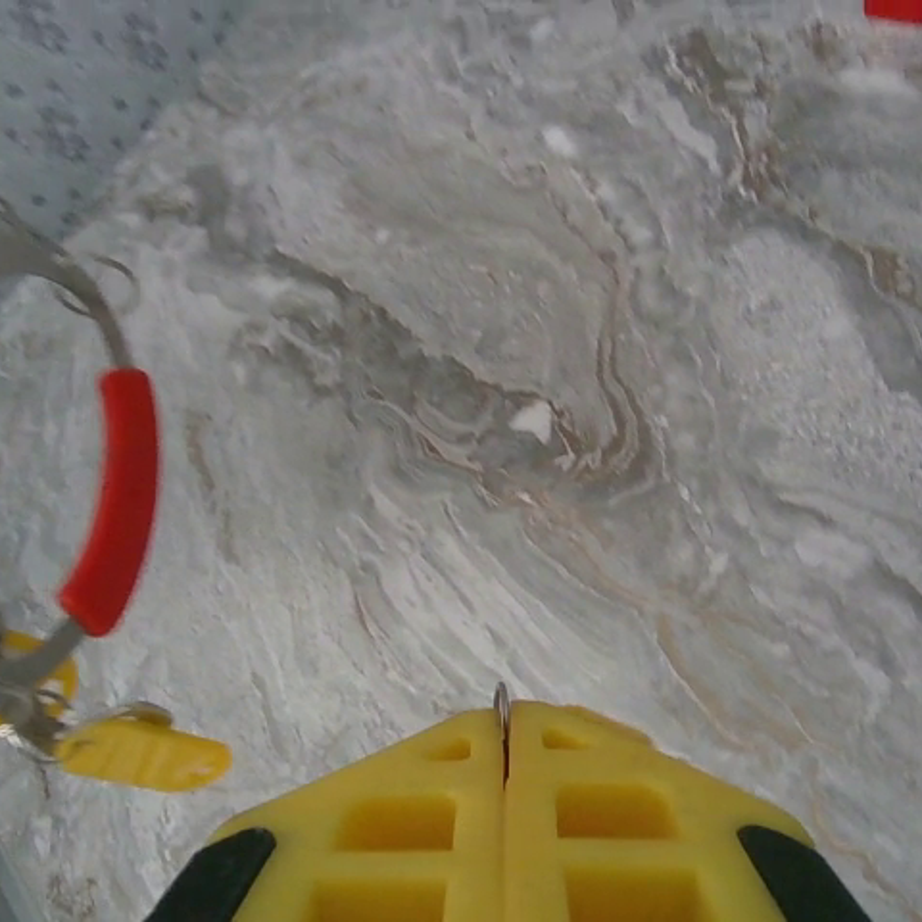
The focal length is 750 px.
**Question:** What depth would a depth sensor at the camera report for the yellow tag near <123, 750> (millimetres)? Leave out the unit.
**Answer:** 184

